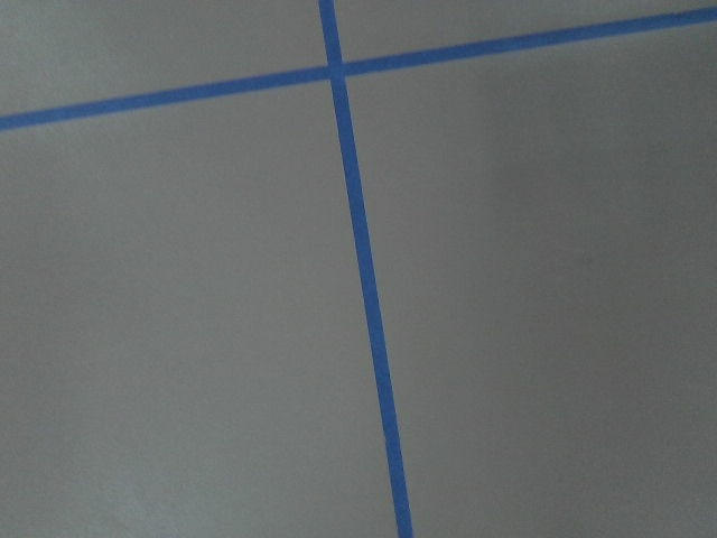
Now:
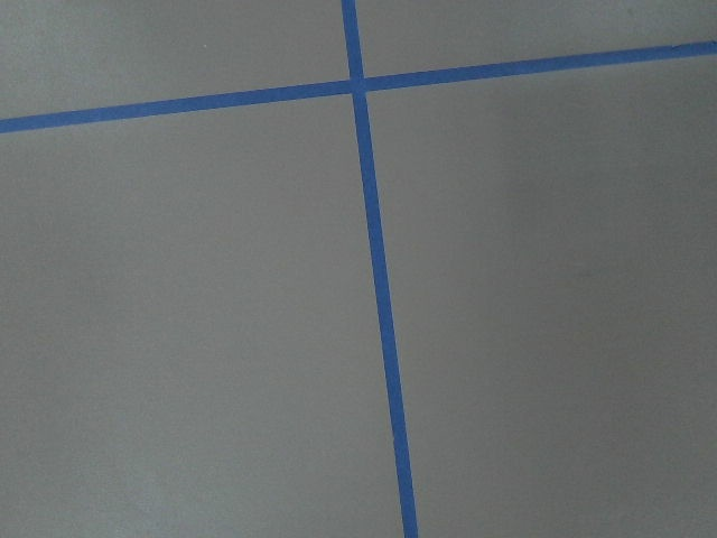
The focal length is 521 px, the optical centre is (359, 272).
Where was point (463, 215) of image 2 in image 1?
[452, 204]
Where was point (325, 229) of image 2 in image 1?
[307, 223]
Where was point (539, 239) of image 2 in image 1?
[533, 226]
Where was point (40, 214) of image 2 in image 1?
out of view
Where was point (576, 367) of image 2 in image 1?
[575, 360]
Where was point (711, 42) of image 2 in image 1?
[714, 9]
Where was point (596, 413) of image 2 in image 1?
[598, 407]
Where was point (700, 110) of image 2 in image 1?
[703, 83]
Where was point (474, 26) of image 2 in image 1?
[458, 1]
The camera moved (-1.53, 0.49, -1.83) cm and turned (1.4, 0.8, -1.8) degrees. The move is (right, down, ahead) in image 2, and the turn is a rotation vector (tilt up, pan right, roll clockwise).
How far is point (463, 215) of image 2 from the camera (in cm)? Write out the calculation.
In image 1: (452, 204)
Lens distortion: small
With the camera's turn undone = (452, 204) rotated by (-1.4, -0.8, 1.8) degrees = (446, 220)
Parallax in x = 446 - 463 = -17 px
Pixels from centre = 446 - 359 = 87 px
Depth = (focal length * move right - pixels from centre * move ahead) / parallax = (521 * (-1.53) - 87 * (-1.83)) / (-17) = (-797.13 - (-159.21)) / (-17) = -637.92 / (-17) = 37.5 cm
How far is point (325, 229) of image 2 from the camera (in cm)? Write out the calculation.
In image 1: (307, 223)
Lens distortion: small
With the camera's turn undone = (307, 223) rotated by (-1.4, -0.8, 1.8) degrees = (301, 234)
Parallax in x = 301 - 325 = -24 px
Pixels from centre = 301 - 359 = -58 px
Depth = (focal length * move right - pixels from centre * move ahead) / parallax = (521 * (-1.53) - (-58) * (-1.83)) / (-24) = (-797.13 - 106.14) / (-24) = -903.27 / (-24) = 37.6 cm
